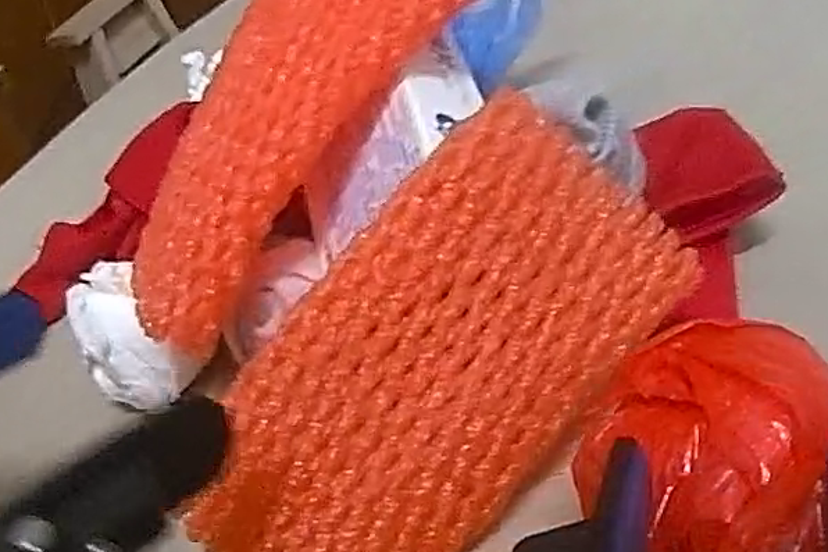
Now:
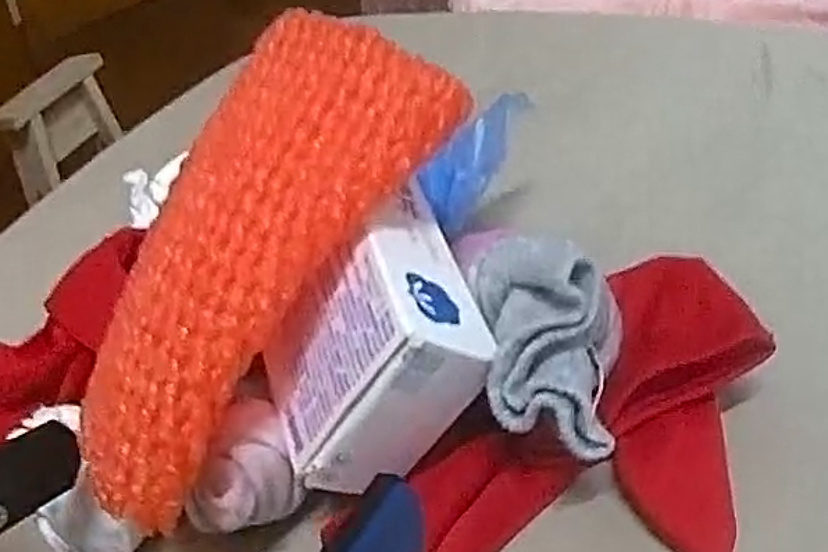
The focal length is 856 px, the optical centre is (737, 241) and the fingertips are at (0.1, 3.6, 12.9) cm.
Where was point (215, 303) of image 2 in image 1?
[259, 143]
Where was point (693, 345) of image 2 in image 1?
[708, 184]
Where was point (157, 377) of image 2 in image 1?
[203, 212]
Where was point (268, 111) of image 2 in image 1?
out of view
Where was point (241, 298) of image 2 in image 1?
[281, 137]
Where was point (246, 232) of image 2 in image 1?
[289, 80]
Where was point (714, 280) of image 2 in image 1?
[732, 126]
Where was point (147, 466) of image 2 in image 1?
[190, 292]
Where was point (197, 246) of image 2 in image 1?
[244, 96]
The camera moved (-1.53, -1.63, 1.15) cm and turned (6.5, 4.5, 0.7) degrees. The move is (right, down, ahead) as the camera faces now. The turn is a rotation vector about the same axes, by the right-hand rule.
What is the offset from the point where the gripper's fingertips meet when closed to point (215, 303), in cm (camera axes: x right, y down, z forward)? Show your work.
In image 1: (259, 143)
Lens distortion: too large to triangulate
Depth ~ 17.2 cm
Right of the camera ~ -12.1 cm
Down from the camera ~ 1.5 cm
Offset = (right, down, depth) - fingertips = (-12.1, 1.5, 17.2) - (0.1, 3.6, 12.9) = (-12.2, -2.1, 4.3) cm
Between the fingers? no
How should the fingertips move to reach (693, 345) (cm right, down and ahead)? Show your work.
In image 1: (708, 184)
Lens distortion: small
Corrected for the turn = (708, 184) rotated by (-6.5, -4.5, -0.7) degrees = (640, 282)
Shift in y = 282 - 345 = -63 px
Pixels from centre = 282 - 241 = 41 px
Depth = (focal length * move down - pixels from centre * move ahead) / shift = (856 * (-1.63) - 41 * 1.15) / (-63) = (-1395.28 - 47.15) / (-63) = -1442.43 / (-63) = 22.9 cm
Right of the camera = (x - centre x) * depth / focal length = (693 - 737) * 22.9 / 856 = -1.2 cm
Down from the camera = (y - centre y) * depth / focal length = (345 - 241) * 22.9 / 856 = 2.8 cm
Offset = (right, down, depth) - fingertips = (-1.2, 2.8, 22.9) - (0.1, 3.6, 12.9) = (-1.3, -0.8, 10.0) cm
Between the fingers? no
